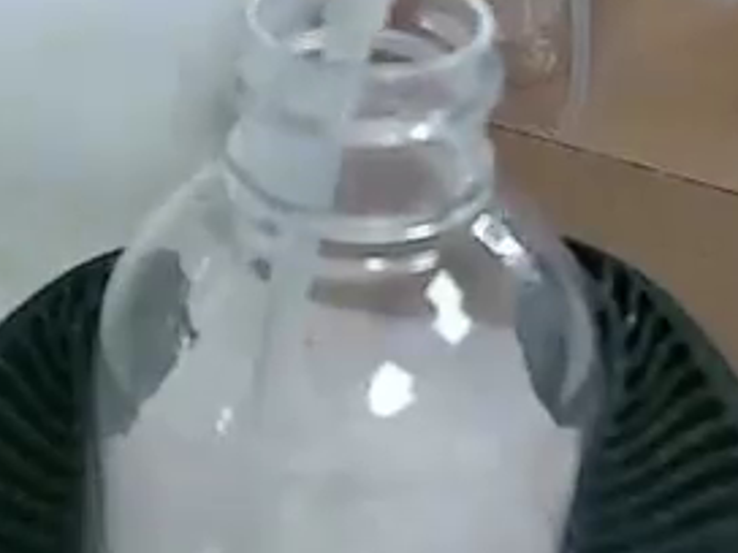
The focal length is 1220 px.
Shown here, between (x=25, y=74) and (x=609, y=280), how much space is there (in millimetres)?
241

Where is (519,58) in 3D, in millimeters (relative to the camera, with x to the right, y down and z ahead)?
(40, -58, 322)

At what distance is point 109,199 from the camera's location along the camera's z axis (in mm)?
296

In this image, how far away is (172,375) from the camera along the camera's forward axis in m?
0.113

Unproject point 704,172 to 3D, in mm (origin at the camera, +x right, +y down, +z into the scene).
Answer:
(85, -27, 309)

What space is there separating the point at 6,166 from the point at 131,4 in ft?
0.241

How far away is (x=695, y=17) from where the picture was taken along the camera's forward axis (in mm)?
351

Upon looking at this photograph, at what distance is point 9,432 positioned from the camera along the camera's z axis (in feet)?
0.334

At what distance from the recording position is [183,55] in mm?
334

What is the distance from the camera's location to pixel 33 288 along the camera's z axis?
0.905 feet

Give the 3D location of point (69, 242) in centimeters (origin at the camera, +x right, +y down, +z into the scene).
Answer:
(-7.0, -0.8, 28.5)

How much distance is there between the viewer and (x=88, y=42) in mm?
337

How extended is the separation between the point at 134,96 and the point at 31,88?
28mm

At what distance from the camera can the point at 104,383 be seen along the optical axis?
0.114m

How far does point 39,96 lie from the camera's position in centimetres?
32.0
